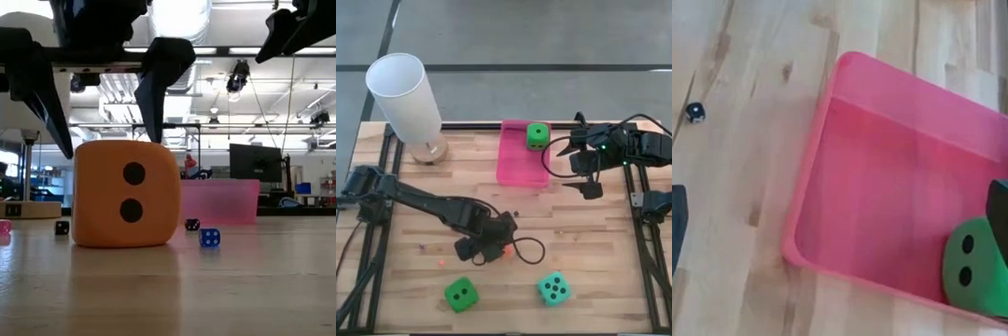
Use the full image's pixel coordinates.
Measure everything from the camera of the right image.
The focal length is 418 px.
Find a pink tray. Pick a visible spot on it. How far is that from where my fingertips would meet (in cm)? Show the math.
Where the fingertips would meet: at (849, 207), depth ≈ 10.9 cm
Pink tray: at (913, 164), depth ≈ 42.1 cm
Ahead = object depth - fingertip depth = 42.1 - 10.9 = 31.2 cm
Right of the fingertips ≈ 9.5 cm
Down from the fingertips ≈ 1.0 cm
Distance = √(ahead² + right² + down²) = √(31.2² + 9.5² + 1.0²) = 32.6 cm
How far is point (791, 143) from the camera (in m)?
0.387
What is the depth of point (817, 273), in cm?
35.1
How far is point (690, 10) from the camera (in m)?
0.404
